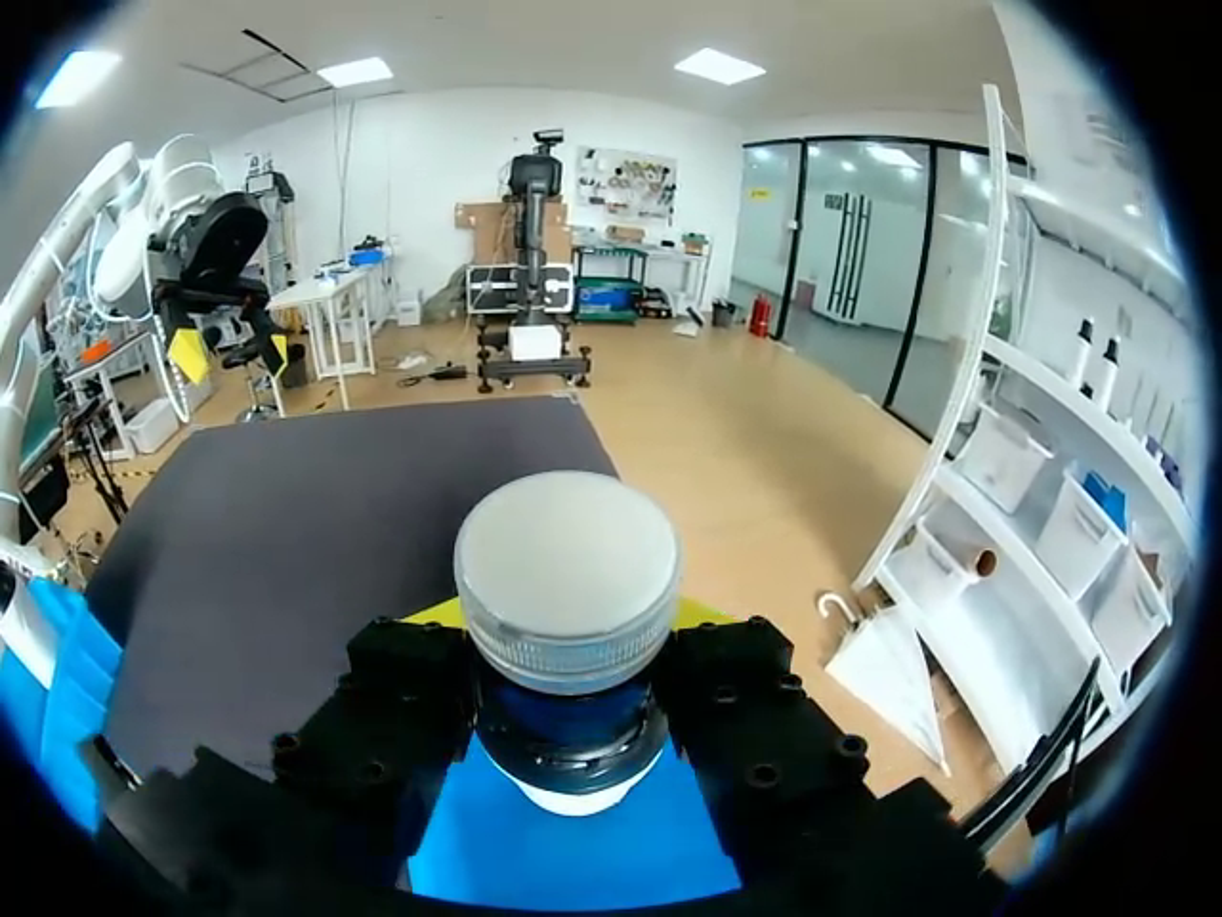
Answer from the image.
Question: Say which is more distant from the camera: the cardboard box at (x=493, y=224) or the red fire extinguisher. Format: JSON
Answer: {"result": "red fire extinguisher"}

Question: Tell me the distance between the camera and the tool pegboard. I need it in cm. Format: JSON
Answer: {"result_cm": 363.9}

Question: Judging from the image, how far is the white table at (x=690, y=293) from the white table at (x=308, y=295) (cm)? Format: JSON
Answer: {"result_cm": 392.9}

